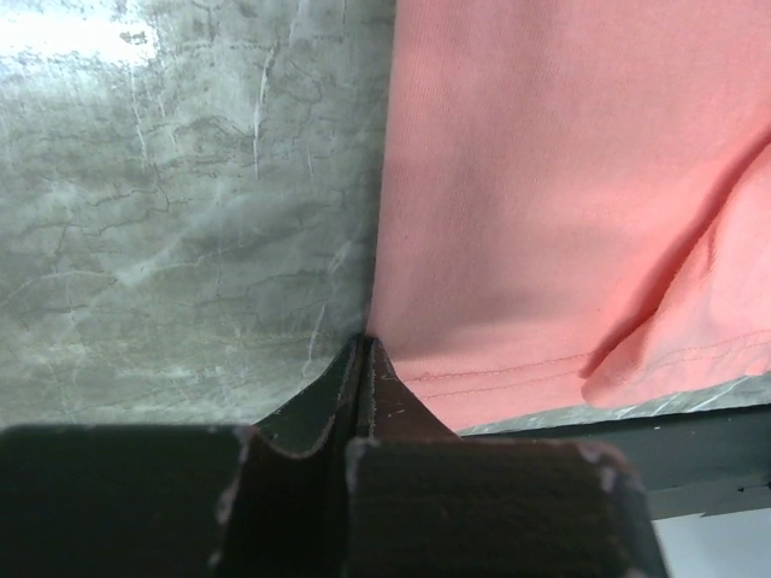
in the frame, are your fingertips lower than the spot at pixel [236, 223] Yes.
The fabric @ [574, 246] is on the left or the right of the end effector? Right, judging by the image.
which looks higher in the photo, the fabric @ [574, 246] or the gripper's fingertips The fabric @ [574, 246] is higher in the photo.
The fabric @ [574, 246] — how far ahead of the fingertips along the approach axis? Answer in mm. 13 mm along the approach axis.
